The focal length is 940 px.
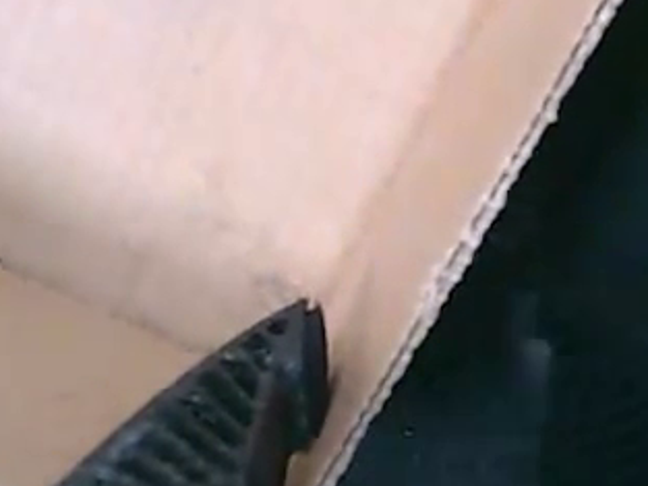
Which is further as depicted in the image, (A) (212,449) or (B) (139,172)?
(B) (139,172)

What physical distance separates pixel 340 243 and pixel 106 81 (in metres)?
0.04

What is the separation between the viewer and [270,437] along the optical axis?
11.2 centimetres

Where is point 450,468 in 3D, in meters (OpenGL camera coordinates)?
(0.022, -0.039, -0.165)

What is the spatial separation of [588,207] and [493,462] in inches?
1.89

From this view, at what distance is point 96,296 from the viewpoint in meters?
0.15

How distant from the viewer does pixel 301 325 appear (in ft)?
0.42

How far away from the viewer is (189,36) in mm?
141

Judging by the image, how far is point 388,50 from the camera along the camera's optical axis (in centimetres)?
13.8

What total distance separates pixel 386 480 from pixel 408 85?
0.07m

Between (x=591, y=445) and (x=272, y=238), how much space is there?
0.06 m

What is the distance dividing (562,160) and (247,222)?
0.05 meters

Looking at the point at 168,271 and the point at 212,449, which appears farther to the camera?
the point at 168,271

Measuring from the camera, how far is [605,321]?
0.16 m

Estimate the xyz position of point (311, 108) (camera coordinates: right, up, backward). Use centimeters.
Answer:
(-0.2, 2.0, -14.2)

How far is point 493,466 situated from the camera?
0.538ft

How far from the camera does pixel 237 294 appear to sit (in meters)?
0.15

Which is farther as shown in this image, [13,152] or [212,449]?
[13,152]

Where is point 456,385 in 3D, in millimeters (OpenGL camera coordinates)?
(23, -25, -161)

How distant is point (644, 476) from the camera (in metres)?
0.10
